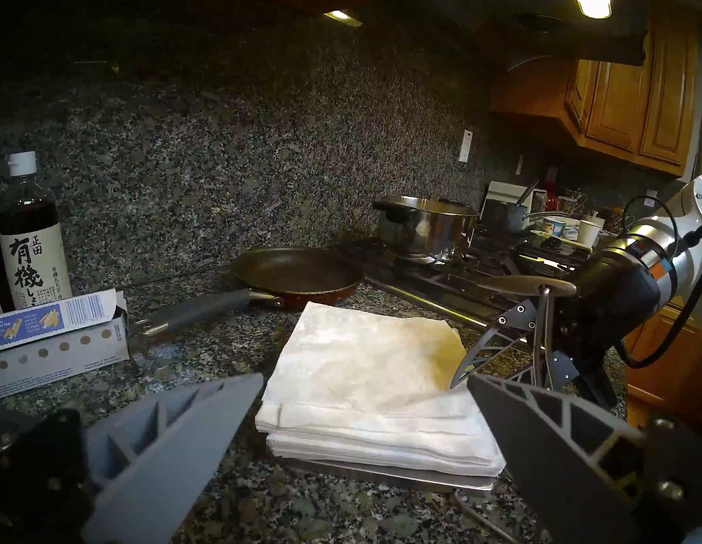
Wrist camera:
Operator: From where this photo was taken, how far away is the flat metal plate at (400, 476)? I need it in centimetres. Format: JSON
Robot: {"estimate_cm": 20.7}
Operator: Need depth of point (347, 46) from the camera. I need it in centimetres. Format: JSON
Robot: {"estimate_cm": 62.4}
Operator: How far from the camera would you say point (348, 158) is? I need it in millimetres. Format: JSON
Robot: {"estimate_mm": 729}
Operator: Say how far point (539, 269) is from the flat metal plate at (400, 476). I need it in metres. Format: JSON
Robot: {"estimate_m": 0.682}
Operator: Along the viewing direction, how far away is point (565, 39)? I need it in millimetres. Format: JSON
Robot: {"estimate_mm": 818}
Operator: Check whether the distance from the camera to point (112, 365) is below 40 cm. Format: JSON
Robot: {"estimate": true}
